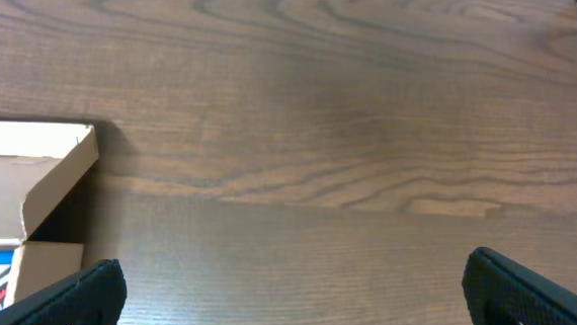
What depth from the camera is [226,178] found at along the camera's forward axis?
384mm

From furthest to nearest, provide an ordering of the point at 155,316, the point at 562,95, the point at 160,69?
the point at 562,95
the point at 160,69
the point at 155,316

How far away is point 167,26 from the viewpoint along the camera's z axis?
0.425 meters

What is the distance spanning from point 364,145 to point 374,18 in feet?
0.613

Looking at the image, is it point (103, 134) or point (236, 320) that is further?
point (103, 134)

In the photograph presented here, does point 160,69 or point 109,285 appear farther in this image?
point 160,69

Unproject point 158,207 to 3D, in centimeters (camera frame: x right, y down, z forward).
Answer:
(-14.8, 5.1, 36.9)

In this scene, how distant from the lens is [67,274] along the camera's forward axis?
31.9 cm

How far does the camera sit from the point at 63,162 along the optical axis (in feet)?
0.980

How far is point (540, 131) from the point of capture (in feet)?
1.452

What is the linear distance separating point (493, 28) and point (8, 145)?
644mm

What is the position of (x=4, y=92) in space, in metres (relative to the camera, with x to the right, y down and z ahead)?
(-0.339, -0.084, 0.382)

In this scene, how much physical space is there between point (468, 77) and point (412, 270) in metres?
0.272

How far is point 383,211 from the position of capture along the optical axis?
15.50 inches

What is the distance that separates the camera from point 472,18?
0.477m

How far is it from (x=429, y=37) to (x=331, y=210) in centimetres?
28.3

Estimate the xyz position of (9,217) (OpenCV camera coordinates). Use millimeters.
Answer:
(-236, 46, 270)

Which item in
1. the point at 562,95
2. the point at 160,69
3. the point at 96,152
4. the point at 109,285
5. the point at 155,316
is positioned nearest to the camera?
the point at 109,285

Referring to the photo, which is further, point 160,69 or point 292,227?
point 160,69

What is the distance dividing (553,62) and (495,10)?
110 mm

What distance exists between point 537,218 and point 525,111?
0.470 ft

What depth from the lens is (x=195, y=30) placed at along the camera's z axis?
428 millimetres

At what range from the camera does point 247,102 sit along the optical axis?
1.346ft
